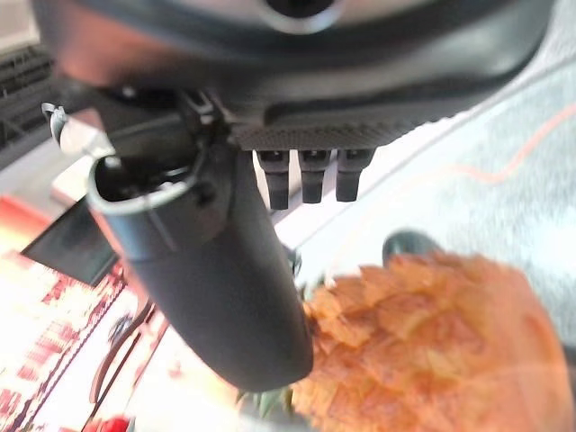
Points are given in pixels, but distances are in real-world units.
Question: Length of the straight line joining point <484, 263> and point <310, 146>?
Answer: I get 10 cm.

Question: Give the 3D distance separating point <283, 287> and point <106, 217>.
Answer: It's about 5 cm.

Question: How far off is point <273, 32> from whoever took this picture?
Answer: 4 cm or so.

